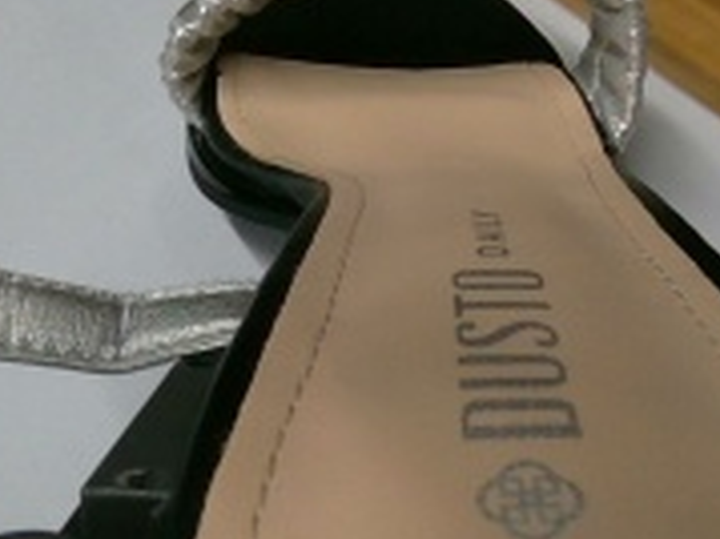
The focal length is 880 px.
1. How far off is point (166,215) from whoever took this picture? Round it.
By my estimate, point (166,215) is 0.20 m from the camera.
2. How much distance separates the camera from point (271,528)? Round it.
From where the picture was taken, point (271,528) is about 0.07 m away.
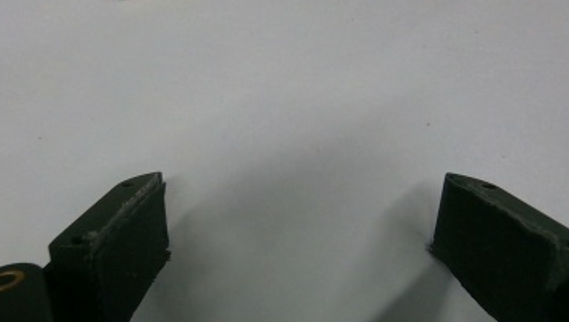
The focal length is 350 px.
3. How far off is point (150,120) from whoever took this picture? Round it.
By my estimate, point (150,120) is 0.16 m from the camera.
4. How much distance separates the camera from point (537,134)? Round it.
From where the picture was taken, point (537,134) is about 0.16 m away.
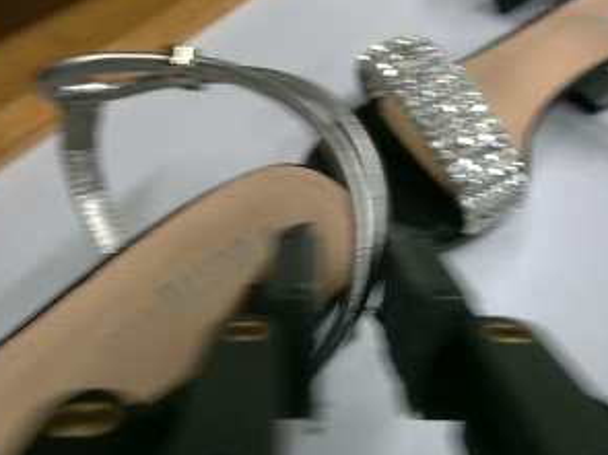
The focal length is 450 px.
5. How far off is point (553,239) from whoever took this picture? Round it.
By my estimate, point (553,239) is 0.21 m from the camera.
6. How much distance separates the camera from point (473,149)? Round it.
From where the picture was taken, point (473,149) is about 0.18 m away.
